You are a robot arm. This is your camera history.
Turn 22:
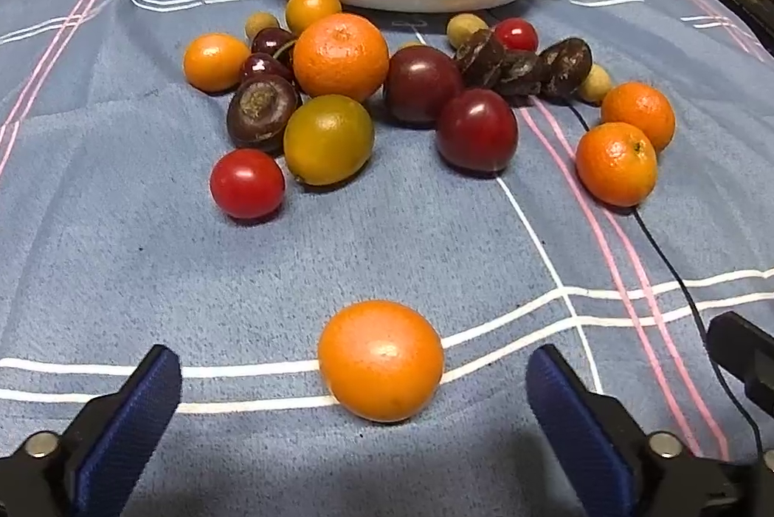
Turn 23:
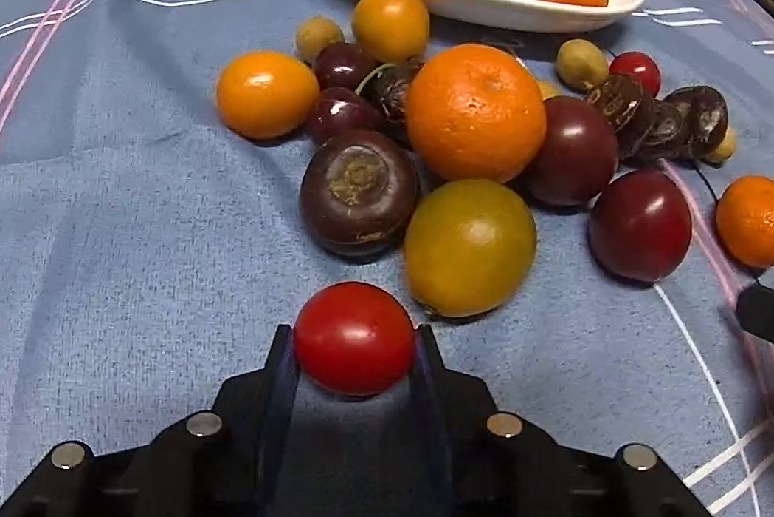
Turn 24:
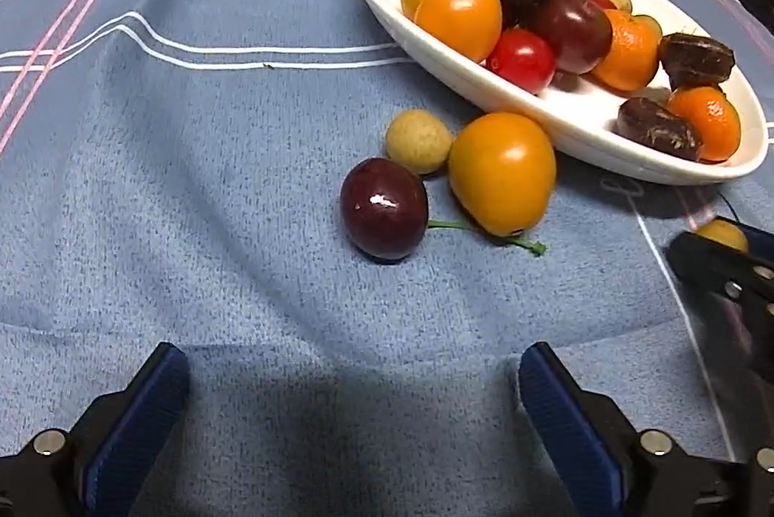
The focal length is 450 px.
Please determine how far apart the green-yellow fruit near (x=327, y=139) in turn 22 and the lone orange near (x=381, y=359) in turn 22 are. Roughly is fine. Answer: approx 10 cm
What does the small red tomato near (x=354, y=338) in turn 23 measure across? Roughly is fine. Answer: It's about 3 cm across.
